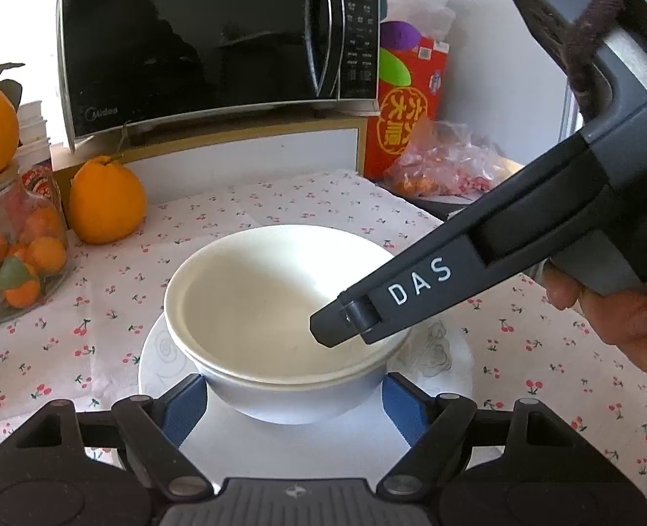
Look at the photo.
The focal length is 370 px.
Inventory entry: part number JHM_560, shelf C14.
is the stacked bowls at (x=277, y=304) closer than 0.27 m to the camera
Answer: yep
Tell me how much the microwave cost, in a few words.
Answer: Can't tell from the photo.
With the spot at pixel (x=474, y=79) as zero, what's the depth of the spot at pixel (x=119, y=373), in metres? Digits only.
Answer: -0.564
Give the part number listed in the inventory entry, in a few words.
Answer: JHM_560
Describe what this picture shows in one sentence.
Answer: A black gripper is in front of a white bowl on a cherry-patterned tablecloth, while a hand holds another black device marked DAS over the bowl, with a microwave and oranges behind.
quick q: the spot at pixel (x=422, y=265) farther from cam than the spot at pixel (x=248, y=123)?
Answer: nope
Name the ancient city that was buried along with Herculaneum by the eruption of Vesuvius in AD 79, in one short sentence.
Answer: The city was Pompeii.
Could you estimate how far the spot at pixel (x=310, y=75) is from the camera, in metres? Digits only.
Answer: 0.475
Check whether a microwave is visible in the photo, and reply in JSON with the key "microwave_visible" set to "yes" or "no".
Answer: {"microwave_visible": "yes"}
